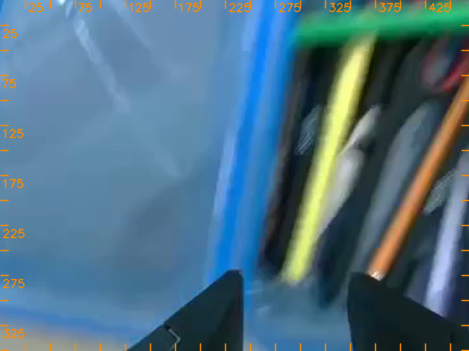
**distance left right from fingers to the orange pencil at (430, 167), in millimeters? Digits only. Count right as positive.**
85

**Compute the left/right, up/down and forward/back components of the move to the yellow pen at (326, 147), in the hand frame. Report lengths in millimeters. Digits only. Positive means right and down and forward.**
(25, -14, 119)

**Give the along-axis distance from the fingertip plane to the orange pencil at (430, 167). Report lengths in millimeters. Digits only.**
132

